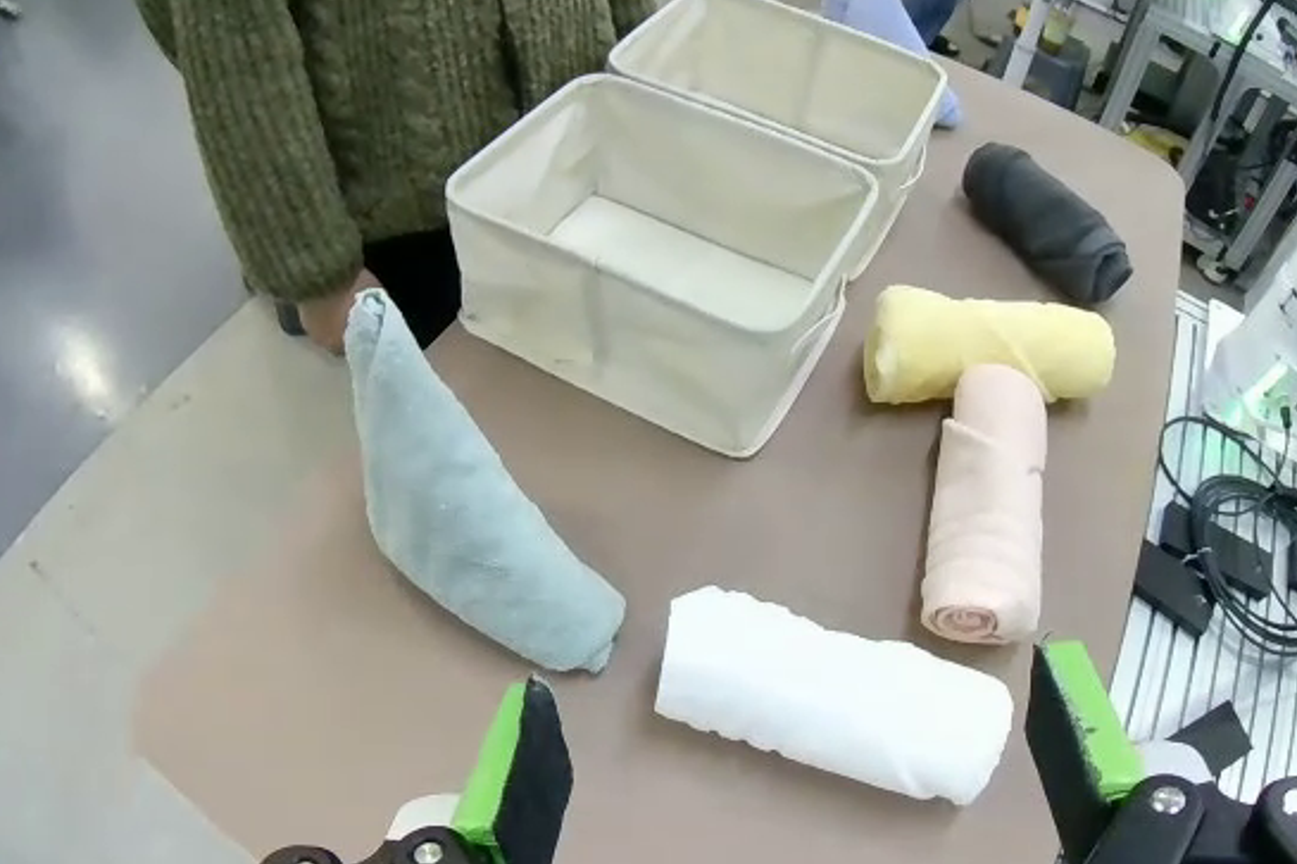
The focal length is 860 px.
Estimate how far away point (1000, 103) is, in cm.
103.3
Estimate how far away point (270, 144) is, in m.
0.582
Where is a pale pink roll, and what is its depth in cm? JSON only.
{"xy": [988, 479], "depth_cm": 57.8}
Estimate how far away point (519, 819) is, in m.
0.108
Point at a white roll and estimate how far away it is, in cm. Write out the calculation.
Location: (905, 722)
Edges: (809, 765), (851, 634)
Size in pixels = sqrt((851 - 809)^2 + (765 - 634)^2) = 138 px
True size ≈ 8.2 cm
Depth = focal length * true size / size in pixels = 860 * 8.2 / 138 = 51.1 cm
